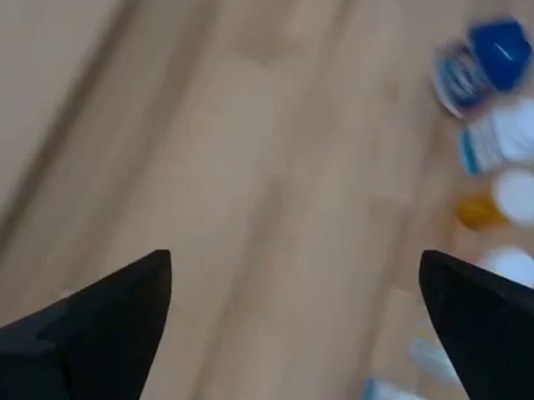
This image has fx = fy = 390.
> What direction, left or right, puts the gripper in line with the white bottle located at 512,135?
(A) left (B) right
(B) right
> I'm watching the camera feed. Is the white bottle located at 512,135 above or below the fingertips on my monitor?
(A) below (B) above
(B) above
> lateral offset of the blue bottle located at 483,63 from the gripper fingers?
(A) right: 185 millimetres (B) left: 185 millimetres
(A) right: 185 millimetres
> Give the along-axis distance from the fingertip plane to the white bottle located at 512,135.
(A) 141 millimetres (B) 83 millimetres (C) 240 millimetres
(C) 240 millimetres
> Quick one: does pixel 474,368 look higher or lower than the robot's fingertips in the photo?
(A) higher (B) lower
(B) lower
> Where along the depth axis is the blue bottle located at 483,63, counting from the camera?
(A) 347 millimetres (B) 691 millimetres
(A) 347 millimetres
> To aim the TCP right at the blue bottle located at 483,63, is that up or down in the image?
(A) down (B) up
(B) up
